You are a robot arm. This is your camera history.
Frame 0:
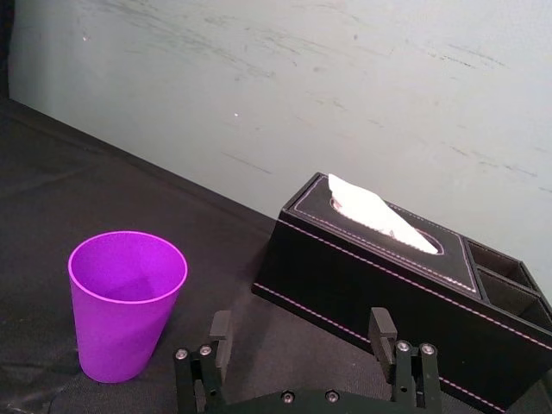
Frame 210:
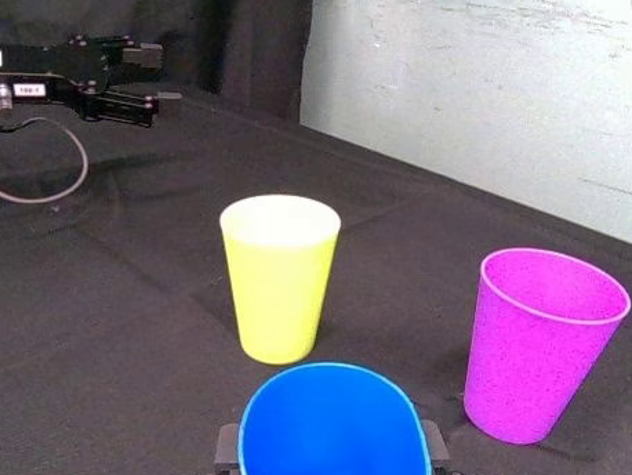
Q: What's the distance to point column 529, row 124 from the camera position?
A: Roughly 78.2 centimetres from the viewpoint.
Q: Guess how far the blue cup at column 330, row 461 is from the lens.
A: Roughly 18.5 centimetres from the viewpoint.
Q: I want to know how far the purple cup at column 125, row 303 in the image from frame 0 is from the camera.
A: Maybe 17.0 centimetres.
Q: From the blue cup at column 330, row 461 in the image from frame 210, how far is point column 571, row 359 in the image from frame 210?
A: It's about 11.5 centimetres.
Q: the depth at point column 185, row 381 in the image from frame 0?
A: Estimated at 14.2 centimetres.
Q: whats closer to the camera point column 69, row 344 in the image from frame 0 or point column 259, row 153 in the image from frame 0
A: Point column 69, row 344 in the image from frame 0 is in front.
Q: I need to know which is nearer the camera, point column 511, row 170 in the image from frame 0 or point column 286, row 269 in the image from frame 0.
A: It looks like point column 286, row 269 in the image from frame 0 is nearer.
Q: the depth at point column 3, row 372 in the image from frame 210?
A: Looks like 28.7 centimetres.
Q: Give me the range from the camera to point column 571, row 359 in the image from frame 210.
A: Its depth is about 23.0 centimetres.
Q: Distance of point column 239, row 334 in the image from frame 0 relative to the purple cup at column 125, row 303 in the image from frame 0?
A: approx 13.1 centimetres
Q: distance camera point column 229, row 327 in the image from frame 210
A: 33.5 centimetres from the camera.
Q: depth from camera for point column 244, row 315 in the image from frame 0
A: 29.9 centimetres.
